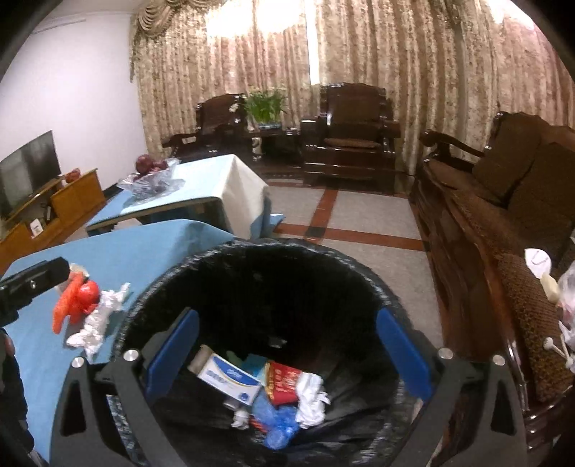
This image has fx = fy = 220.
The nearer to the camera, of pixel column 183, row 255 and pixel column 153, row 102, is pixel column 183, row 255.
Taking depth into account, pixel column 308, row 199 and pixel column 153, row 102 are 323.1 cm apart.
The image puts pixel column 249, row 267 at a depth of 31.9 cm.
